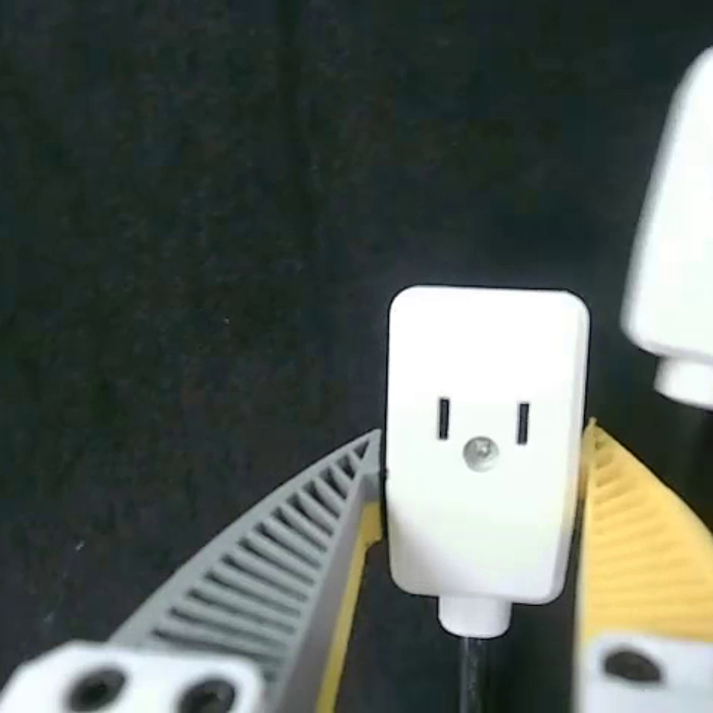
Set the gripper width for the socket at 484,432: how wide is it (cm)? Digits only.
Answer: 3
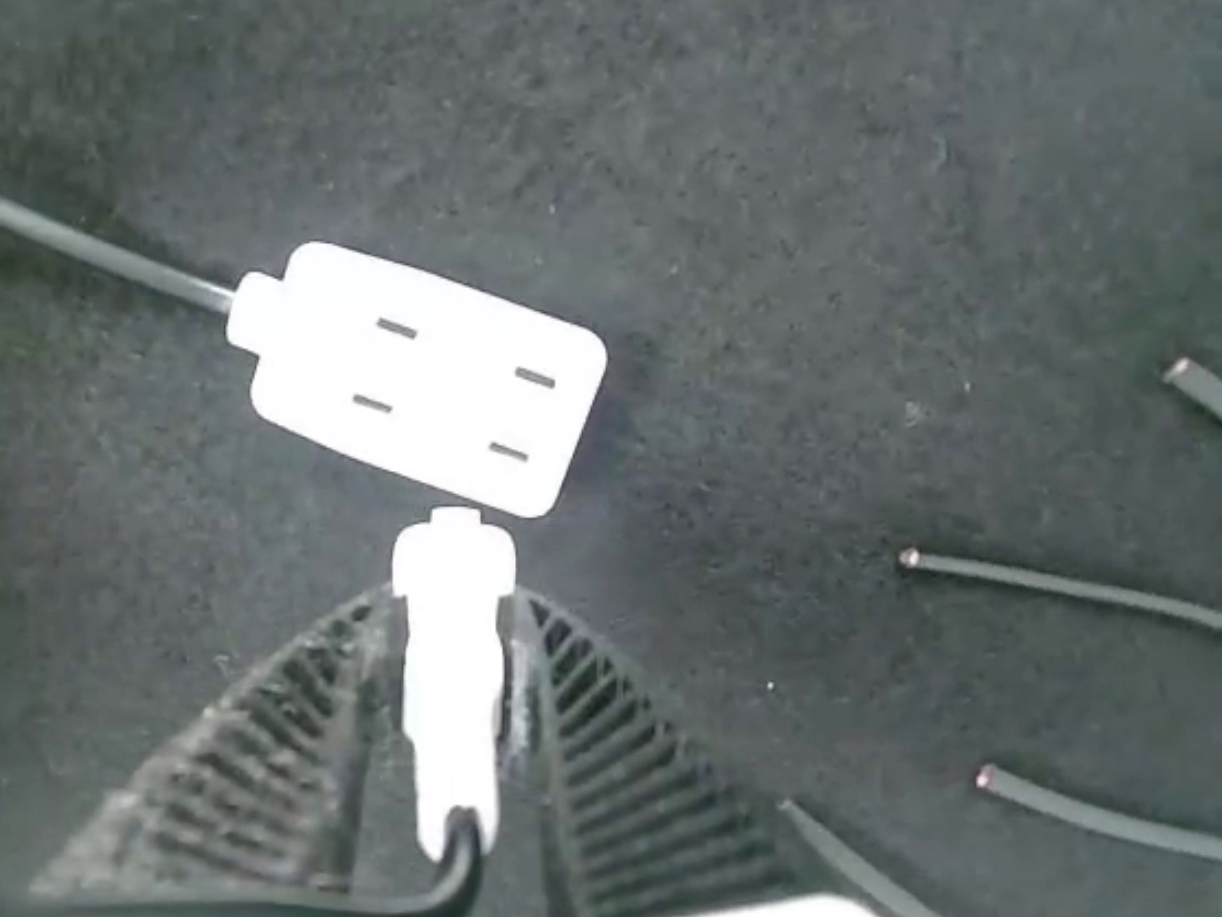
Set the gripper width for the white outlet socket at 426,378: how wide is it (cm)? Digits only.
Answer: 3
